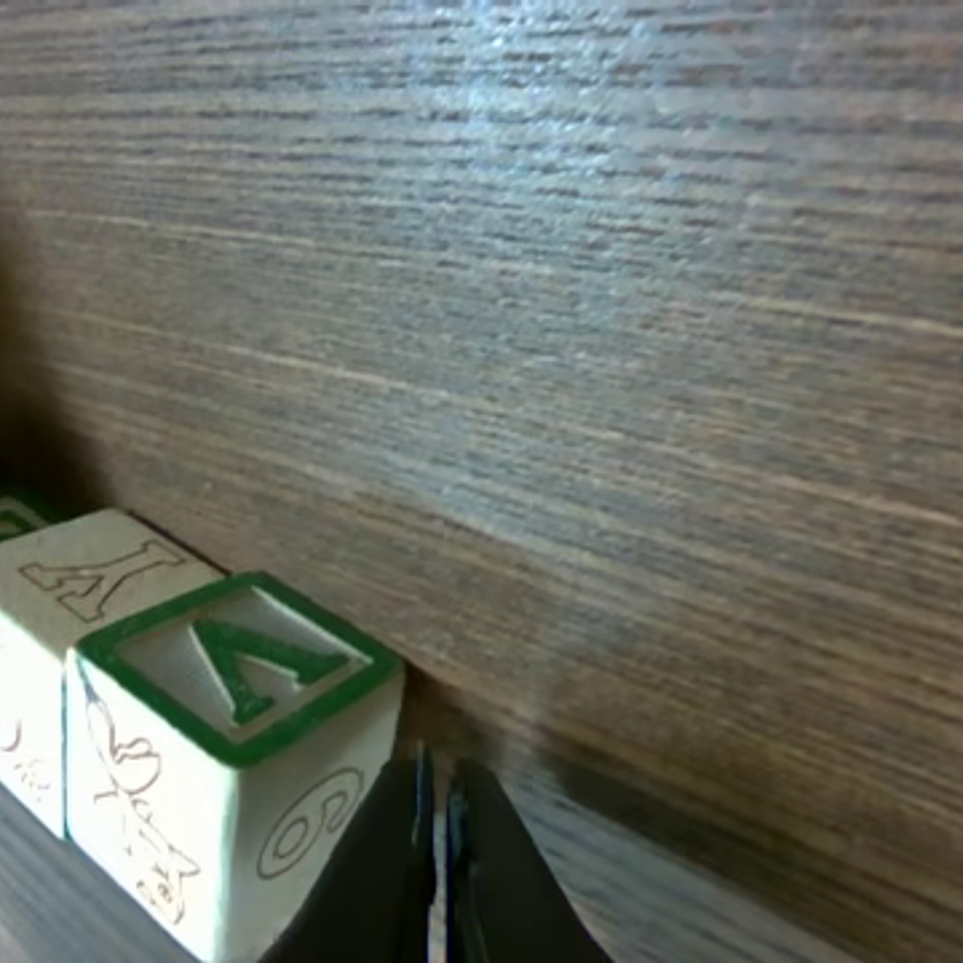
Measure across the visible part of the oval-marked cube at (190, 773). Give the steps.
Real span ≈ 4.0 cm
Opposite edges: (123, 887), (297, 595)
Span in pixels = √((297 − 123)² + (887 − 595)²) = 340 px
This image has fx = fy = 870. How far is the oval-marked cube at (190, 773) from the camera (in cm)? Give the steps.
Distance from the camera = focal length × real span / span in pixels = 870 × 4.0 / 340 = 10.2 cm
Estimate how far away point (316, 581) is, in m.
0.117
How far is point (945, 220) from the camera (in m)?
0.066
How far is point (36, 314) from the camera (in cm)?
14.3
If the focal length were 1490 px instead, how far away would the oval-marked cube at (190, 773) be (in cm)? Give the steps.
Distance from the camera = focal length × real span / span in pixels = 1490 × 4.0 / 340 = 17.5 cm
